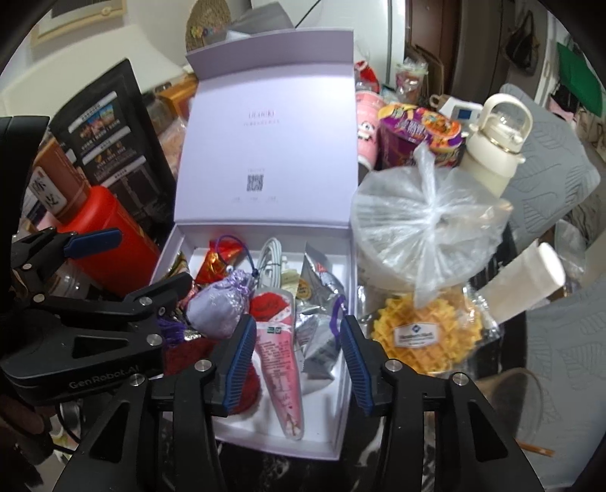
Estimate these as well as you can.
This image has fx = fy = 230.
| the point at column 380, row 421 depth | 18.4 centimetres |
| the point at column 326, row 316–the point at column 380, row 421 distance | 12.9 centimetres |
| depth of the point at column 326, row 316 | 20.2 centimetres |
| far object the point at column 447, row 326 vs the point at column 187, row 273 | the point at column 447, row 326 |
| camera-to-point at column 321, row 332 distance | 19.2 centimetres |
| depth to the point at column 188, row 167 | 26.1 centimetres |
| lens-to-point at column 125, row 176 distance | 23.7 centimetres |
